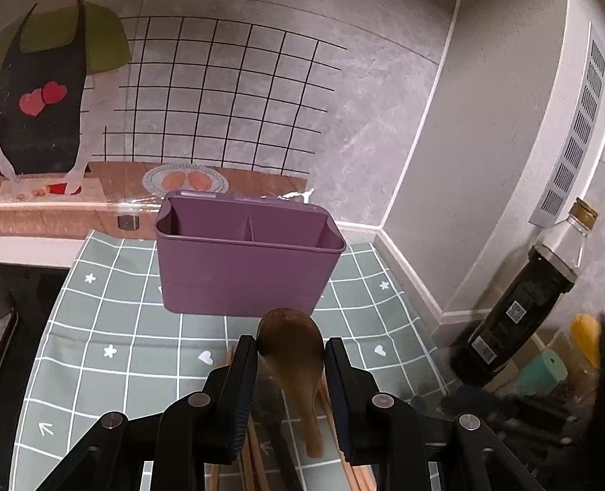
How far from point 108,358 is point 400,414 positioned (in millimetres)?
270

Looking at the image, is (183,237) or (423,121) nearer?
(183,237)

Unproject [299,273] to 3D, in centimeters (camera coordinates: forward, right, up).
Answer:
(29.8, -0.3, -2.8)

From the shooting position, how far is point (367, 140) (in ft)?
1.284

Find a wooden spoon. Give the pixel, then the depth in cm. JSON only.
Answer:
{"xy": [296, 360], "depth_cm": 11.8}

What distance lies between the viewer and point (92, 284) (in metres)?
0.282

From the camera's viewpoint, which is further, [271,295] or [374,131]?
[374,131]

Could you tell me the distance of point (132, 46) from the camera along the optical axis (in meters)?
0.242

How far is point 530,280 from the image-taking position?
24.1 cm

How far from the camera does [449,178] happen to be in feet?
1.121

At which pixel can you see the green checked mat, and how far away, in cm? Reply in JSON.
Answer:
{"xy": [107, 318], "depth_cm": 25.9}

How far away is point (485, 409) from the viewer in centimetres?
15.5

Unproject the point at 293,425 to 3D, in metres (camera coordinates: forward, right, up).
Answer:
(0.227, -0.007, -0.160)

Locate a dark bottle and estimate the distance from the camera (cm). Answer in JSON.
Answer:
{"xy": [522, 299], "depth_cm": 24.9}

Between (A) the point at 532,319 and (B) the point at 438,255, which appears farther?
(B) the point at 438,255

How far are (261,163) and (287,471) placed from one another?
35.1 cm

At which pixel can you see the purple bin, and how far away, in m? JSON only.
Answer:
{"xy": [248, 260], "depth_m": 0.274}

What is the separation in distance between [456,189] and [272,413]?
0.329 m

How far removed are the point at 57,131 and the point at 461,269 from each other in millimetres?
543

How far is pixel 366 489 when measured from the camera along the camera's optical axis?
0.590 feet

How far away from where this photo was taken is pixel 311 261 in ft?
0.958

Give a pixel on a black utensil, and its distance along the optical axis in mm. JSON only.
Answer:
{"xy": [289, 471], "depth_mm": 187}
